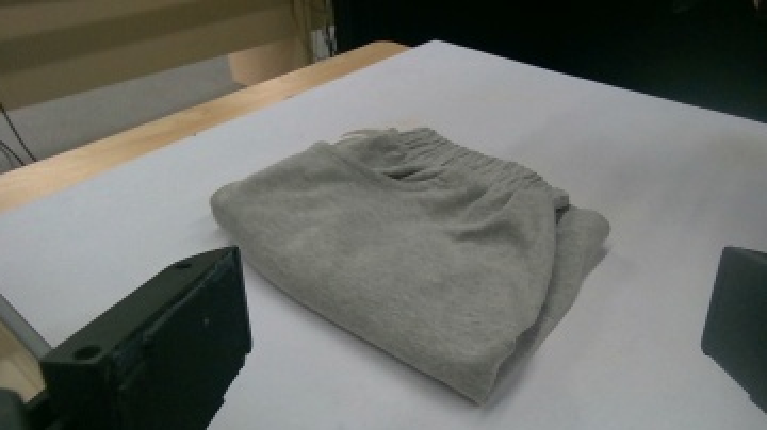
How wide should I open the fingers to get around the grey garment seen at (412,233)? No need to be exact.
Roughly 21 centimetres.
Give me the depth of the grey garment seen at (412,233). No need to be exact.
Looks like 31 centimetres.
